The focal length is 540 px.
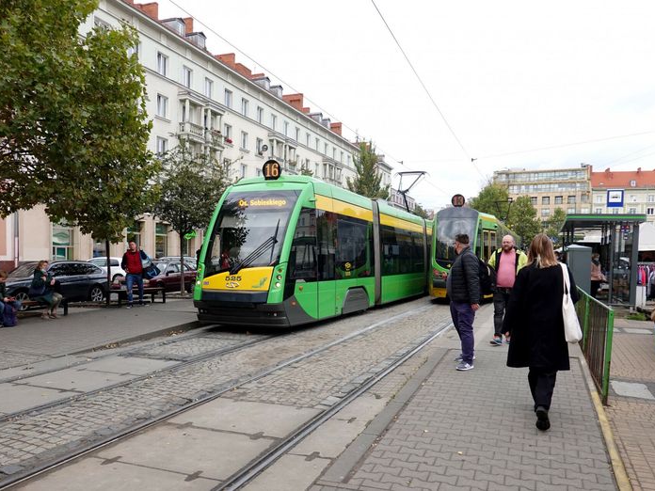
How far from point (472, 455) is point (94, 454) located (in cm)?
301

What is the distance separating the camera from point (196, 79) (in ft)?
130

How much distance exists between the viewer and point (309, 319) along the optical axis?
1098cm

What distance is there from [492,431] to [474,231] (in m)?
13.3

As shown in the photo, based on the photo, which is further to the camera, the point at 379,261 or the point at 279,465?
the point at 379,261

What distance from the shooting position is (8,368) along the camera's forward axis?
7.32 metres

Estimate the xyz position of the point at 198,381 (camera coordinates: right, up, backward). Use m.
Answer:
(-1.61, -1.70, -6.73)

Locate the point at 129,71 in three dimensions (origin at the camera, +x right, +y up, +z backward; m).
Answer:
(-4.72, 4.16, -12.87)

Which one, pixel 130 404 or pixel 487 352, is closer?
pixel 130 404

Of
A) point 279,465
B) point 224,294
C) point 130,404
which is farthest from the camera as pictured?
point 224,294

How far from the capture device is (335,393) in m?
6.14

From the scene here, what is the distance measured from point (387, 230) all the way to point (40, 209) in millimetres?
22114

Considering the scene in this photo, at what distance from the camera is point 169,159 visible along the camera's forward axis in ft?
64.0

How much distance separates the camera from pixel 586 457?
4.16 meters

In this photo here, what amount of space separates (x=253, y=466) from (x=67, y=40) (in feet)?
35.7

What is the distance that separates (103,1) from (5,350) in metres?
27.9

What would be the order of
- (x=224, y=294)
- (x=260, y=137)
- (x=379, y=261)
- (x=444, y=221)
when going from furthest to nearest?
(x=260, y=137) > (x=444, y=221) > (x=379, y=261) > (x=224, y=294)

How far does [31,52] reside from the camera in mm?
10347

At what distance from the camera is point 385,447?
437 centimetres

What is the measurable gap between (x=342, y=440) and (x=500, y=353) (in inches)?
182

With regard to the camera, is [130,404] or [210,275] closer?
[130,404]

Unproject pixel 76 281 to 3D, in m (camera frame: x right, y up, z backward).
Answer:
(-7.78, -1.12, -16.78)

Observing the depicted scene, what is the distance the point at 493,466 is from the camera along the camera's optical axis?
3.99 meters
